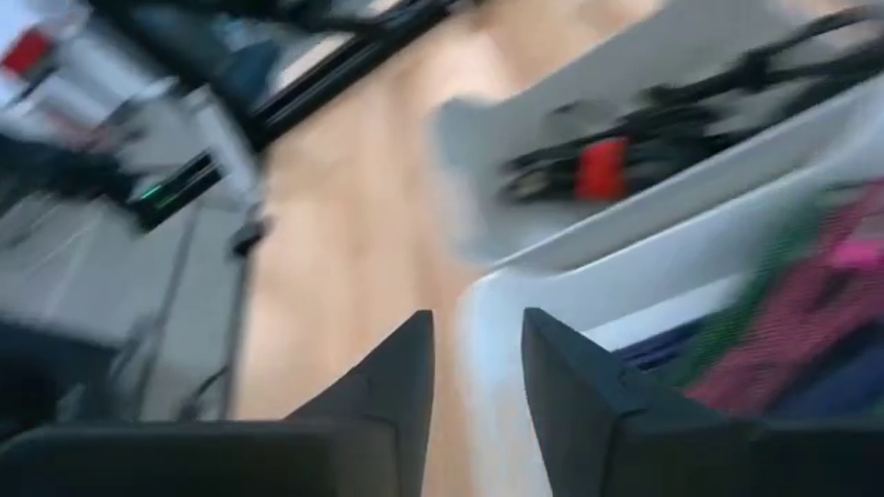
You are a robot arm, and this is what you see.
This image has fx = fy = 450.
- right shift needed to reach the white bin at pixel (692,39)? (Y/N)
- Y
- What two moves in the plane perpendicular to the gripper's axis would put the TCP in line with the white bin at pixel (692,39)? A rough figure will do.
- 6 in right, 3 in up
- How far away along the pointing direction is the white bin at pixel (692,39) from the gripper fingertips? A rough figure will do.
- 8 in
